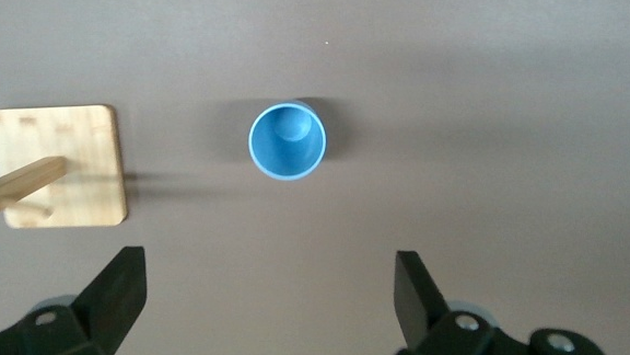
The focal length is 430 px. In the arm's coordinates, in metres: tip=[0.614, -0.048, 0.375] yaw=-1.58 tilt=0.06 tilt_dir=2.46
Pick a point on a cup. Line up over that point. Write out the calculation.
Cup: at (288, 134)
Where the gripper would land: (300, 125)
Gap right in the picture ≈ -0.015 m
Gap up in the picture ≈ -0.011 m
Picture right, in the arm's axes = (cos(yaw), sin(yaw)) = (cos(-1.58), sin(-1.58)) = (-0.009, -1.000)
Picture up, in the arm's axes = (-sin(yaw), cos(yaw)) = (1.000, -0.009)
Move = gap right × picture right + gap up × picture up = -0.015 × (-0.009, -1.000) + (-0.011) × (1.000, -0.009) = (-0.011, 0.015) m
New position = tip + move = (0.614, -0.048) + (-0.011, 0.015) = (0.603, -0.033) m
Length of the move = √((-0.011)² + 0.015²) = 0.019 m
Already lined up (within 0.02 m)? 0.019 < 0.02, so yes
